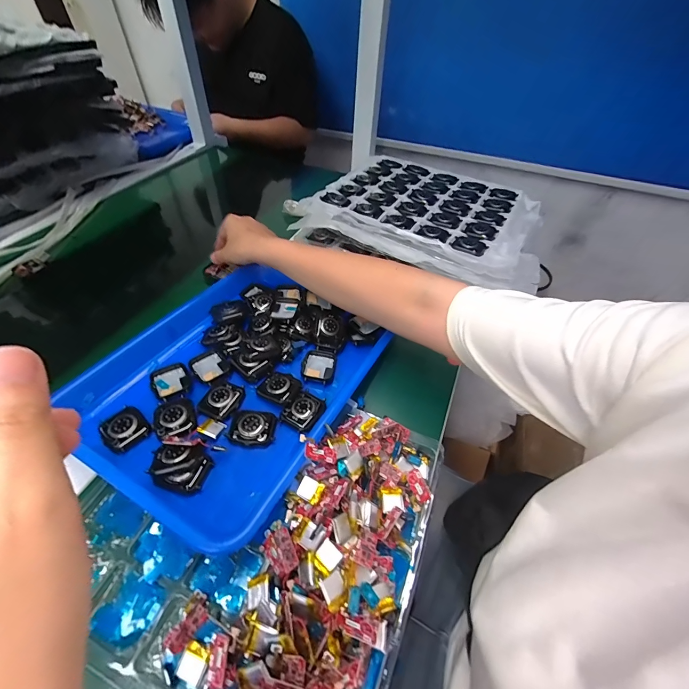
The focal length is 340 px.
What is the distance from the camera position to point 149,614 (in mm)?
255

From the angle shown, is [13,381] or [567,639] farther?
[567,639]

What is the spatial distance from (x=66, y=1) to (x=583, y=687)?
1.814 metres

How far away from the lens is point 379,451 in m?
0.320

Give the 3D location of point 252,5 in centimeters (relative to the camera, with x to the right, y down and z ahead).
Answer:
(-22.2, -82.1, 83.1)

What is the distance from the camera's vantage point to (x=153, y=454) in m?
0.306

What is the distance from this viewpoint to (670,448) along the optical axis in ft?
0.612

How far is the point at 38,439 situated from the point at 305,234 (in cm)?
48.1

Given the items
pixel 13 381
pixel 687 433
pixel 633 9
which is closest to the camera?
pixel 13 381

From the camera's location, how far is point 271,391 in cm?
35.5

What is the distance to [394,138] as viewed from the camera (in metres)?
0.963

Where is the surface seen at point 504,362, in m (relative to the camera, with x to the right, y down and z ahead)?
(0.129, 0.014, 0.277)

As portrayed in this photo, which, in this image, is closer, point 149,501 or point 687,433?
point 687,433

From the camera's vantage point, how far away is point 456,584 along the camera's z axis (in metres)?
0.427

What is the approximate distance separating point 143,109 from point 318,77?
0.471 metres

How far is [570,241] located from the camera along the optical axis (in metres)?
1.025

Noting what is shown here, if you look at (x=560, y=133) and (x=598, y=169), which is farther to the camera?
(x=598, y=169)

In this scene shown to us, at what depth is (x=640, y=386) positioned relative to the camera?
0.199 meters

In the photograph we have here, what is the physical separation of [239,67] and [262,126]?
22.3 centimetres

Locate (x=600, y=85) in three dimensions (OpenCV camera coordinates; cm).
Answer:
(35.4, -35.8, 47.5)

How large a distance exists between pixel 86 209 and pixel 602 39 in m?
0.783

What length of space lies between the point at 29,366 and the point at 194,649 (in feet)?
0.805

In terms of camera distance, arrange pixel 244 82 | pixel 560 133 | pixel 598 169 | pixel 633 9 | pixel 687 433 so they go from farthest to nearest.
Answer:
pixel 244 82 > pixel 598 169 > pixel 560 133 > pixel 633 9 > pixel 687 433
